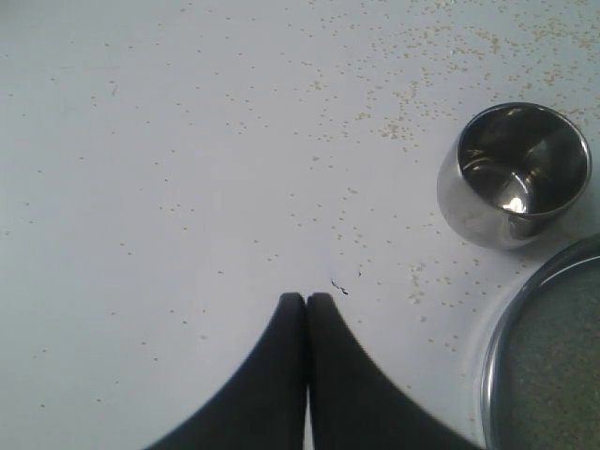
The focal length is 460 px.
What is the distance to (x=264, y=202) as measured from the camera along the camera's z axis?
339 mm

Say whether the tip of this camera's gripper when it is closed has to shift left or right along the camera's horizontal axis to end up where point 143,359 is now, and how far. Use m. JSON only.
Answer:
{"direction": "left", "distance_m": 0.105}

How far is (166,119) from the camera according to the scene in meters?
0.377

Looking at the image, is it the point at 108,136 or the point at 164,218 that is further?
the point at 108,136

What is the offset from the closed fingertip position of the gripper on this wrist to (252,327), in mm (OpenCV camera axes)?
(-33, 50, 188)

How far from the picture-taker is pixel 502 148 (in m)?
0.293

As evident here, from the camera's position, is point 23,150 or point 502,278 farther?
point 23,150

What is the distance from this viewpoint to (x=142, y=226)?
0.344 meters

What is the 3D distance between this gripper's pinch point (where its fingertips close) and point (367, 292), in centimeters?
19.4

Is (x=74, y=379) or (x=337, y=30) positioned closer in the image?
(x=74, y=379)

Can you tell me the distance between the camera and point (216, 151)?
36.0 centimetres

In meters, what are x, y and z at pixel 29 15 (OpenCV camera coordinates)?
(-0.257, -0.180, 0.444)

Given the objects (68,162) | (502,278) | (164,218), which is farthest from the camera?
(68,162)

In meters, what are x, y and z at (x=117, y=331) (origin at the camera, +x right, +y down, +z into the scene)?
(-0.124, 0.087, 0.317)

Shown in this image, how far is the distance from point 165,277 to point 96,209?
81 mm

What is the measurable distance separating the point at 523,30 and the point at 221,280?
11.72 inches

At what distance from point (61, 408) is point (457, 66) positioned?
0.369 meters

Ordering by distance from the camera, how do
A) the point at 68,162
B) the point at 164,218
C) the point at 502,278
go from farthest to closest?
the point at 68,162 > the point at 164,218 > the point at 502,278

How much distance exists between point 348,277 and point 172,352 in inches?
4.97

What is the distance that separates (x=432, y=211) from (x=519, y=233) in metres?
0.070

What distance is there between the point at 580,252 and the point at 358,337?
0.141m

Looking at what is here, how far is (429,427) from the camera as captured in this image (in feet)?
0.208

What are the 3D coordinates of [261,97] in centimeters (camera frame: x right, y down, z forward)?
(-3.1, -8.6, 37.4)

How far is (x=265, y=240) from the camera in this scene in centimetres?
32.8

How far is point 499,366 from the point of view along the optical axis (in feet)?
0.913

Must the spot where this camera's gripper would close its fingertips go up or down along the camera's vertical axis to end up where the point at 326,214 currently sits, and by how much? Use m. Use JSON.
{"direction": "up", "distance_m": 0.025}

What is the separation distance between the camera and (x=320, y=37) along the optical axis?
15.26 inches
